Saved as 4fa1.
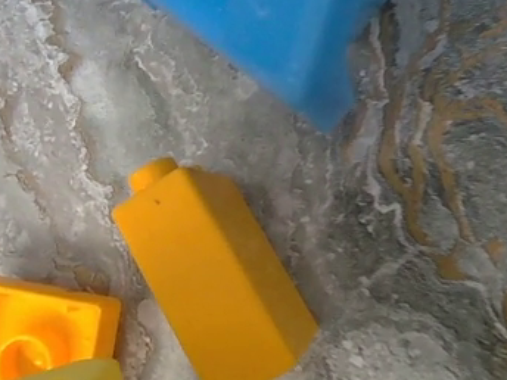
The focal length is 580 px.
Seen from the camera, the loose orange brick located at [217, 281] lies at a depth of 9.7 centimeters.
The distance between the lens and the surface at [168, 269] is 9.9 centimeters.
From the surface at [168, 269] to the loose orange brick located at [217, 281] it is 0.9 centimeters.
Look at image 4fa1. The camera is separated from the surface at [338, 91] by 9.1 centimeters.
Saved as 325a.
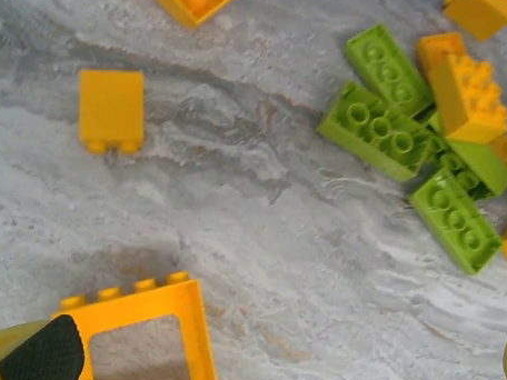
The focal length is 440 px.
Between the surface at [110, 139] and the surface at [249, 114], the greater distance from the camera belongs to the surface at [249, 114].
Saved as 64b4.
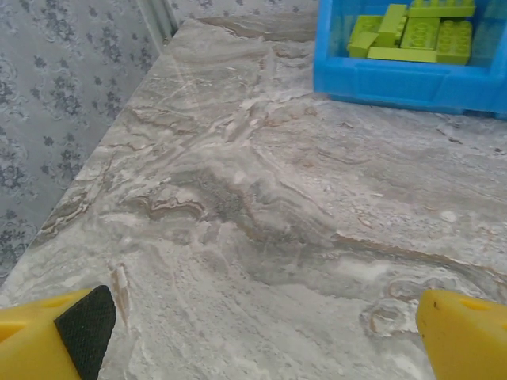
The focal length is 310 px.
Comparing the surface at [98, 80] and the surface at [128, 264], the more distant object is the surface at [98, 80].
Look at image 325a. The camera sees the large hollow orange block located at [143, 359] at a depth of 22.5 centimeters.
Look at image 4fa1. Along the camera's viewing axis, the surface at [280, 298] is 10.7 centimeters out.
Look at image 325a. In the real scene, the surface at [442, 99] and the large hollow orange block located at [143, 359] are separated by 21.9 centimeters, point to point.
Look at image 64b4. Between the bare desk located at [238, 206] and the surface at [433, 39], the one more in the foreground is the bare desk located at [238, 206].
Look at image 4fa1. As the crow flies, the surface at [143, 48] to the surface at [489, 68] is 7.9 centimeters.
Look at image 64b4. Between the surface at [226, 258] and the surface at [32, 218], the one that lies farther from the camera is the surface at [32, 218].
